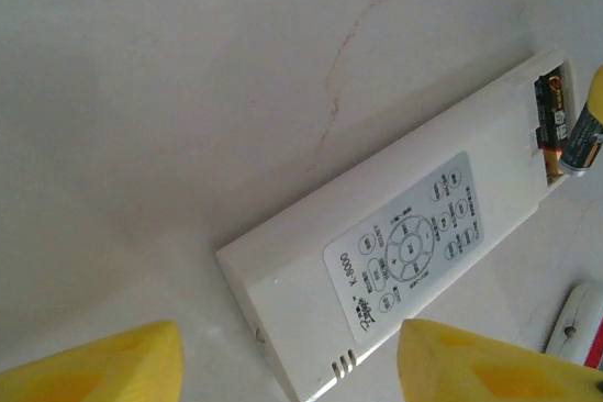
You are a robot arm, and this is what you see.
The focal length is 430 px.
* **fingertip-to-white remote @ x=392, y=258 lateral offset:** Right by 3.0 cm.
* **the white remote @ x=392, y=258 depth along approach from the fingertips:** 3.5 cm.
